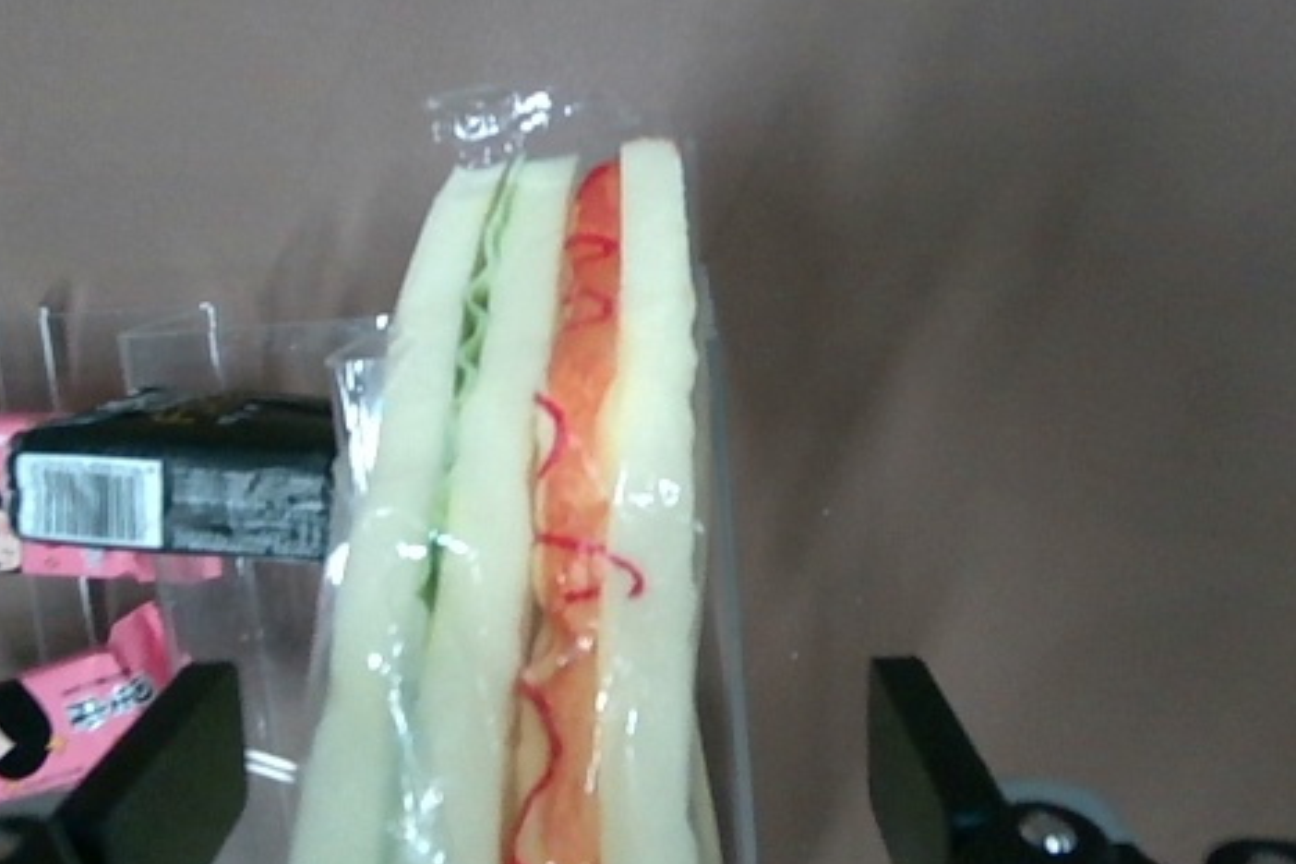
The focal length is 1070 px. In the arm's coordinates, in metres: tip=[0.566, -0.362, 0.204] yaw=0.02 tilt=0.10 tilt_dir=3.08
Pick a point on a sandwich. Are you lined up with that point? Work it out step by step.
Sandwich: at (563, 663)
Going straight down, the gripper lands at: (565, 669)
Offset right in the picture ≈ 0.002 m
Offset up in the picture ≈ 0.007 m
Picture right, in the arm's axes = (cos(yaw), sin(yaw)) = (cos(0.02), sin(0.02)) = (1.000, 0.020)
Picture up, in the arm's axes = (-sin(yaw), cos(yaw)) = (-0.020, 1.000)
Move = offset right · picture right + offset up · picture up = 0.002 · (1.000, 0.020) + 0.007 · (-0.020, 1.000) = (0.002, 0.007) m
New position = tip + move = (0.566, -0.362) + (0.002, 0.007) = (0.568, -0.355) m
Distance to move = √(0.002² + 0.007²) = 0.007 m
Lined up (within 0.02 m)? 0.007 < 0.02, so yes
